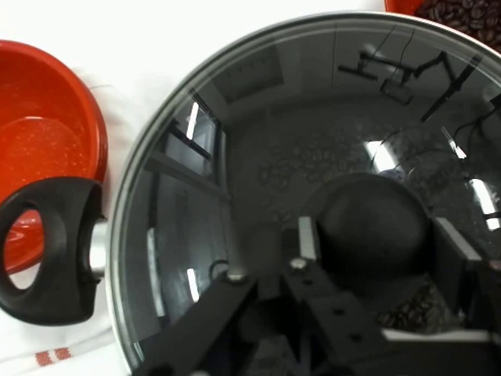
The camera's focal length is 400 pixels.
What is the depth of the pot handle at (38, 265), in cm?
23.1
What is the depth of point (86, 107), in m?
0.276
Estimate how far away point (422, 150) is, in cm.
22.1
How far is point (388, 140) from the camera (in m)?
0.222
